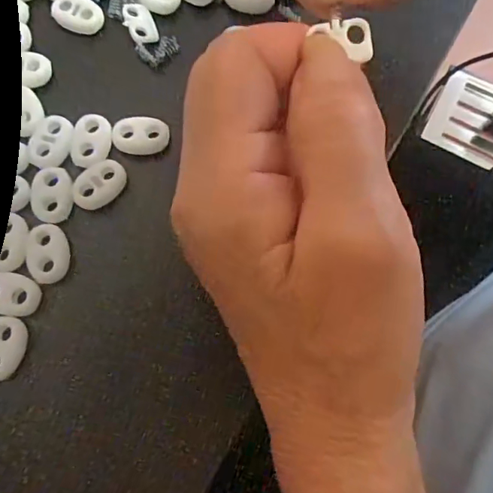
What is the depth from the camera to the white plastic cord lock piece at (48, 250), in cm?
18.1
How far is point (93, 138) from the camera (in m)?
0.19
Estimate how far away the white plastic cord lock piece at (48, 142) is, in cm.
19.3
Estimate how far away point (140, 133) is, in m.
0.20
